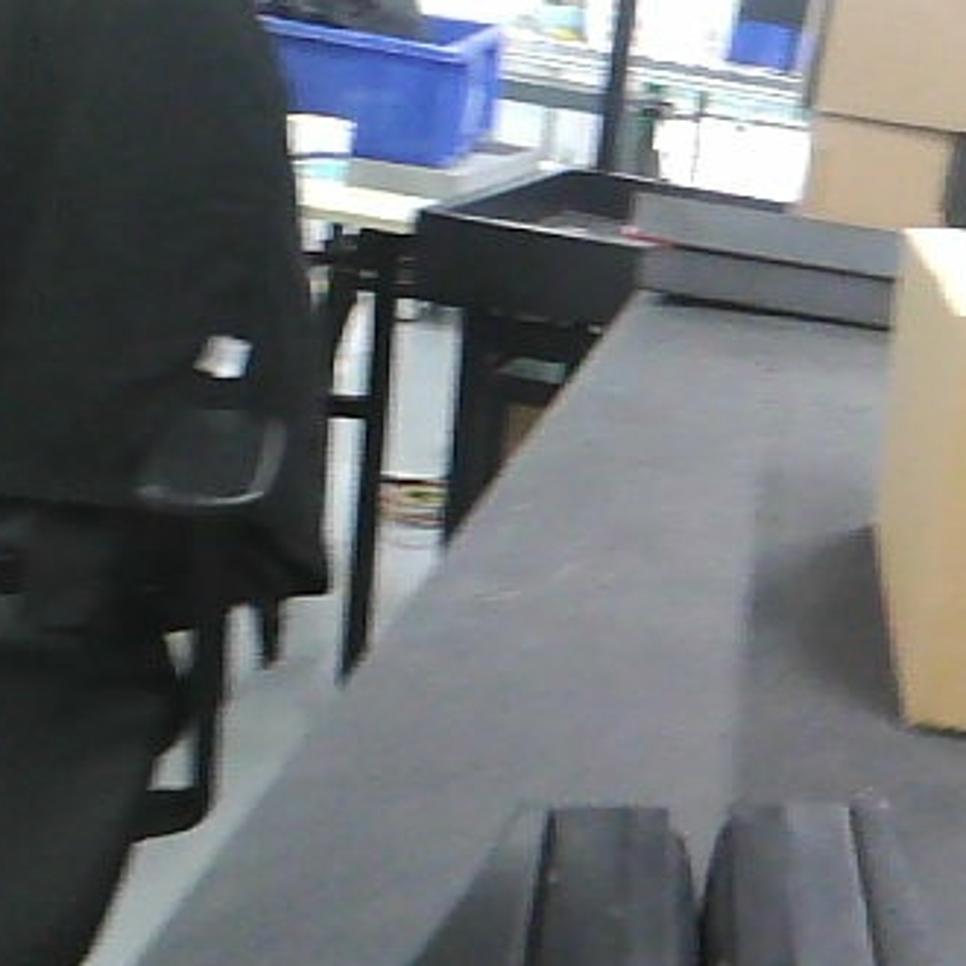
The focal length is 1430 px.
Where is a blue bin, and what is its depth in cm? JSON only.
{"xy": [420, 98], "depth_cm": 183.5}
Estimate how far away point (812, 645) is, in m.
0.585
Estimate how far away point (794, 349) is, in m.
1.110
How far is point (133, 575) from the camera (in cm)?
117.5
